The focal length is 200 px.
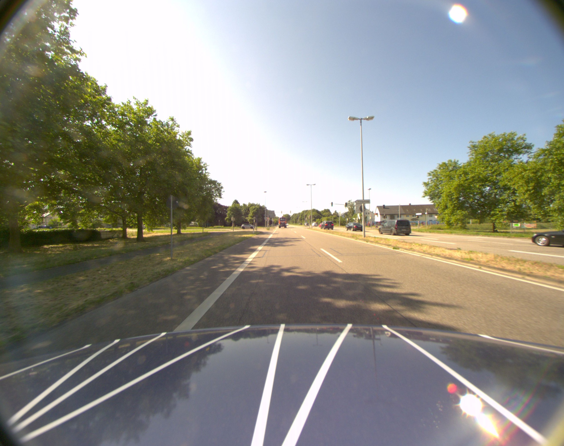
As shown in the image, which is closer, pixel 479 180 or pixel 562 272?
pixel 562 272

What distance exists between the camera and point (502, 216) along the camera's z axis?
95.3ft

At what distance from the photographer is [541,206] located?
971 inches

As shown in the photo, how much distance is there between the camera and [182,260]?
375 inches

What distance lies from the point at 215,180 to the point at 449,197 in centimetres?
4184

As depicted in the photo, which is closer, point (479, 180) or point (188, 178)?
point (188, 178)

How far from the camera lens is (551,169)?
21.2m

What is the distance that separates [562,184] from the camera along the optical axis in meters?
20.7

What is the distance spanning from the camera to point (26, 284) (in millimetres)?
6480

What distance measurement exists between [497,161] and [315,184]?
30.7m

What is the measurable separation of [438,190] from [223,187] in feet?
143

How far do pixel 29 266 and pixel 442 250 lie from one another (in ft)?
65.8

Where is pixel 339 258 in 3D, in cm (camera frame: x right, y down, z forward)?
(257, 151, 907)

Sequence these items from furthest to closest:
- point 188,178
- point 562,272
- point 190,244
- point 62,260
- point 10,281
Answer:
point 188,178
point 190,244
point 62,260
point 10,281
point 562,272

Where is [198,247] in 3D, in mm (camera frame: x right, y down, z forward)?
(-6083, 1623, 14198)

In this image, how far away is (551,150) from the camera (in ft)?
70.6

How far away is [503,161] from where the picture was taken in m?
31.5

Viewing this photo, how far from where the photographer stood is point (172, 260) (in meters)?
8.80

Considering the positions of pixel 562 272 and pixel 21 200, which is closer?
pixel 562 272

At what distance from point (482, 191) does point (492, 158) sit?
550cm

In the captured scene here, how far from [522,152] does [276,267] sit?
44.7 m

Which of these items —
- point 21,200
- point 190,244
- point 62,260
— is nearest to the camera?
point 21,200

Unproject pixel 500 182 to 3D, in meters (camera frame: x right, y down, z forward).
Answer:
(32.56, -6.41, 29.67)
